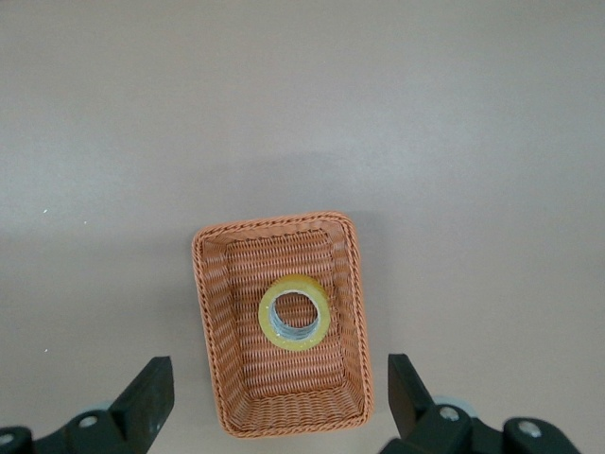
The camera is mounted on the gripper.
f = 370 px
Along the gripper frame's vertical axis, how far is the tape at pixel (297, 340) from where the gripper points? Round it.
Down: 16 cm.

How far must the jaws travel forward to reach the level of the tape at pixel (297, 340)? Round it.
39 cm.

